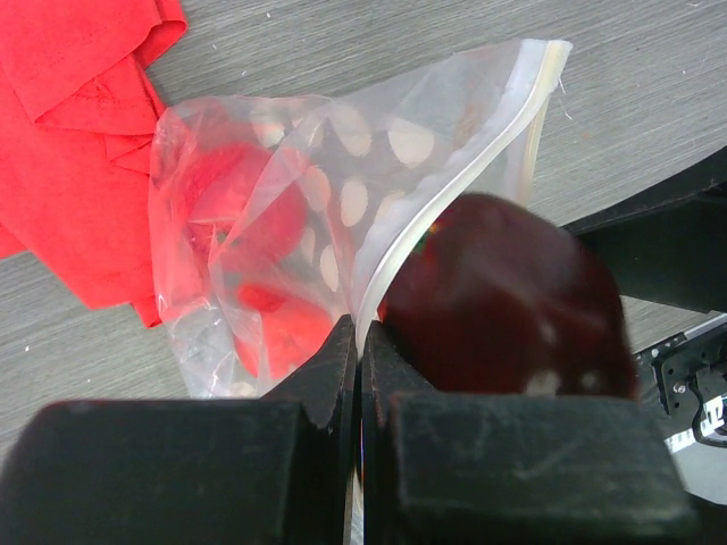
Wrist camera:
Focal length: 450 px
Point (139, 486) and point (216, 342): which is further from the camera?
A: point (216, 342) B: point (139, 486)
A: point (216, 342)
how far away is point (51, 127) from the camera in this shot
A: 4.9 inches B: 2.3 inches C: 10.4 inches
C: 10.4 inches
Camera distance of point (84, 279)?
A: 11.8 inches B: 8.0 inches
A: 11.8 inches
